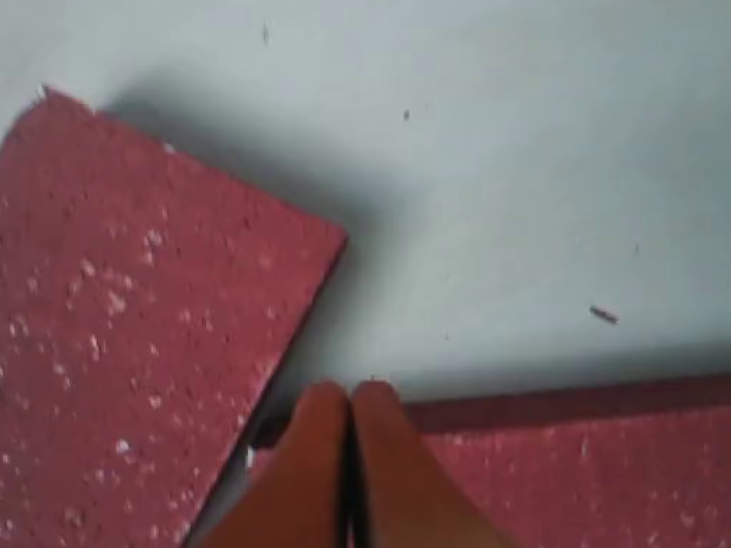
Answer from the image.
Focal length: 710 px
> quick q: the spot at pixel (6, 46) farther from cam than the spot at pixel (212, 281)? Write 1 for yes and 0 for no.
1
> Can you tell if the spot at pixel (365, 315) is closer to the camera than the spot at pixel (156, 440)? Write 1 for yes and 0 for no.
0
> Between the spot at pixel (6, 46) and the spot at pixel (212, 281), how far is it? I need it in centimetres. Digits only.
14.0
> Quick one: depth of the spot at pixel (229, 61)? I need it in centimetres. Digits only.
28.1
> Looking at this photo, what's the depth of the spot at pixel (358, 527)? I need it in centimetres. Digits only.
10.3
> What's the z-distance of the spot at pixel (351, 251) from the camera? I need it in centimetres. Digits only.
28.2
